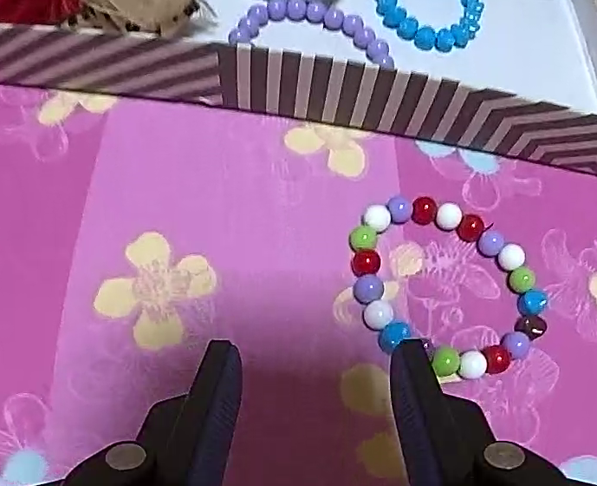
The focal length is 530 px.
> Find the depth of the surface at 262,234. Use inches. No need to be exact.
7in
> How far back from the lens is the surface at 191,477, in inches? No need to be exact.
3in
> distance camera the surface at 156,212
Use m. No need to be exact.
0.19m
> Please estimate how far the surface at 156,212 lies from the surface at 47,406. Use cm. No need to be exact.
8cm
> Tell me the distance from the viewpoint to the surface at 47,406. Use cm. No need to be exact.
15cm
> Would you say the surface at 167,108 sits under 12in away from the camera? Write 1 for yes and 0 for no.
1
